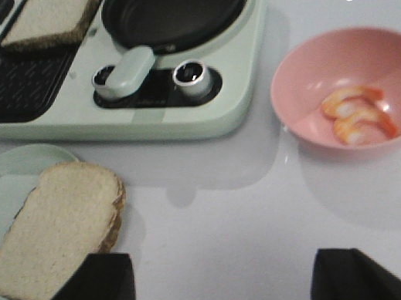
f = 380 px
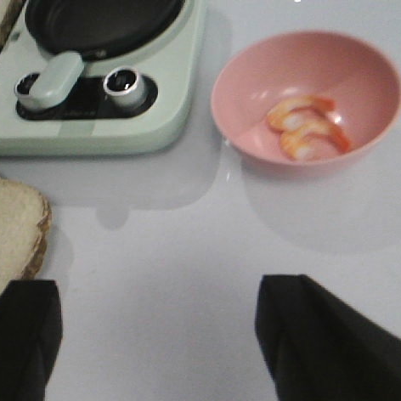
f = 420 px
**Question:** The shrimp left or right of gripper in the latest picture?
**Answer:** right

